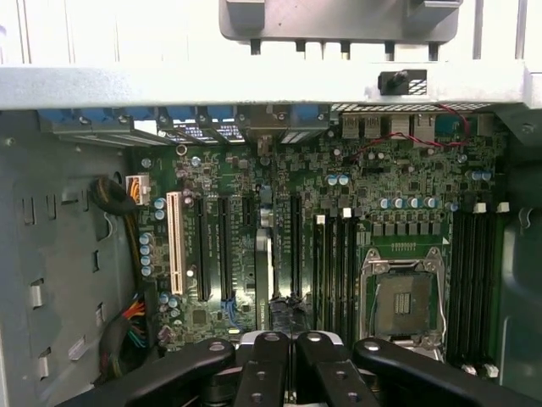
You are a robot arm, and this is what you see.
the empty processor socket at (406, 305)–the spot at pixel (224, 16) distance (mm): 300
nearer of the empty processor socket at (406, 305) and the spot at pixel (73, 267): spot at pixel (73, 267)
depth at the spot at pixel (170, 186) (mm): 283
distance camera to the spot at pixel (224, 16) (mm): 285
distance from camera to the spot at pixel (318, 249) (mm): 287
